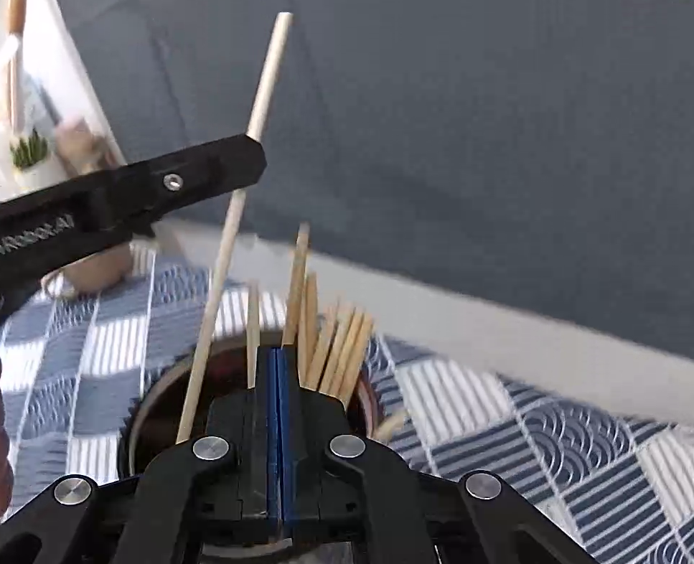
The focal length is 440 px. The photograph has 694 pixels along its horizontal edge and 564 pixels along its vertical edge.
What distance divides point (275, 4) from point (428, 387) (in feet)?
1.030

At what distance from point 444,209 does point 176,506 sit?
0.997 ft

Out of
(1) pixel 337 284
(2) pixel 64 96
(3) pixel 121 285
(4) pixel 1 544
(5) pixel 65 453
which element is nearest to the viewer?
(4) pixel 1 544

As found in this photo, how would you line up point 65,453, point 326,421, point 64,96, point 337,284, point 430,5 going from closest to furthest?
1. point 326,421
2. point 430,5
3. point 65,453
4. point 337,284
5. point 64,96

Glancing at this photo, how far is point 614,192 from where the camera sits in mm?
244

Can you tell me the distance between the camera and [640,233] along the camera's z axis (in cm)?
25.0

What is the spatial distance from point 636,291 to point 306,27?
308mm

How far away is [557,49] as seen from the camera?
205mm

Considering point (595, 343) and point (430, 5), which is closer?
point (430, 5)

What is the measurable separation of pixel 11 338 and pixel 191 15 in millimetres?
442

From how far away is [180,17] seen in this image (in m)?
0.324

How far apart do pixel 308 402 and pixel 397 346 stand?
0.925 ft

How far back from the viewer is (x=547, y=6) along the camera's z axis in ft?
0.625

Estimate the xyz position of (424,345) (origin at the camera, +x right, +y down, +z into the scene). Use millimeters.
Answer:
(67, 54, 374)

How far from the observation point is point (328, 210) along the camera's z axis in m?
0.404

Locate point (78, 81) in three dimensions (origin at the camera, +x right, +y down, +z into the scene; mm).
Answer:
(-366, -281, 487)

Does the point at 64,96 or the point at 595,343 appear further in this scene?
the point at 64,96

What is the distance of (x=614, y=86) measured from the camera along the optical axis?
20.1cm

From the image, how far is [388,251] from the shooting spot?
0.400 m

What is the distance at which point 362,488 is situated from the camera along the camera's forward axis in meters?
0.074

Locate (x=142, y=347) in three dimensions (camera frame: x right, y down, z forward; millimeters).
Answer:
(-204, 70, 411)

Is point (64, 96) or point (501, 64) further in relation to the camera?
point (64, 96)

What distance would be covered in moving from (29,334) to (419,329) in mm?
453
